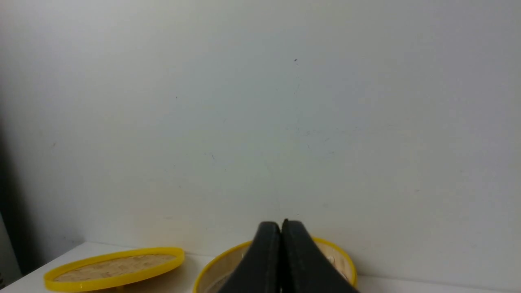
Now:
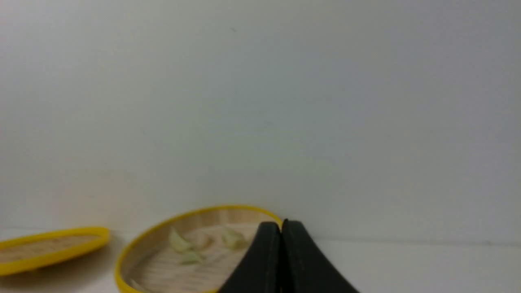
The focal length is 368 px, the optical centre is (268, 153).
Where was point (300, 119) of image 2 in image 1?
[369, 154]
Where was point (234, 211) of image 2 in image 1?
hidden
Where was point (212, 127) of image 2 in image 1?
[281, 159]
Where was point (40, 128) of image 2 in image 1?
[129, 156]
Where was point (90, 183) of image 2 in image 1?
[169, 207]
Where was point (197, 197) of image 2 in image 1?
hidden
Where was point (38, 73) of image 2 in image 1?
[130, 108]
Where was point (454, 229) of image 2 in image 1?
out of view
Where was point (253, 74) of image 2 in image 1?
[322, 111]
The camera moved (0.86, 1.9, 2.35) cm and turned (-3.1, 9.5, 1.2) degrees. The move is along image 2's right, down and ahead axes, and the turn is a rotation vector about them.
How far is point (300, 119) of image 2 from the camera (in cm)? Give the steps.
In image 1: (369, 154)
Lens distortion: small
Without the rotation = (369, 154) rotated by (3.1, -9.5, -1.2) degrees = (306, 133)
Shift in y = 133 - 119 = 14 px
Pixels from centre = 133 - 153 = -20 px
Depth = (focal length * move down - pixels from centre * move ahead) / shift = (368 * 1.9 - (-20) * 2.35) / 14 = (699.2 - (-47)) / 14 = 746.2 / 14 = 53.3 cm
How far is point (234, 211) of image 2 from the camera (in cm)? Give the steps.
In image 1: hidden, so can't triangulate
Depth by eye ~ 55.8 cm
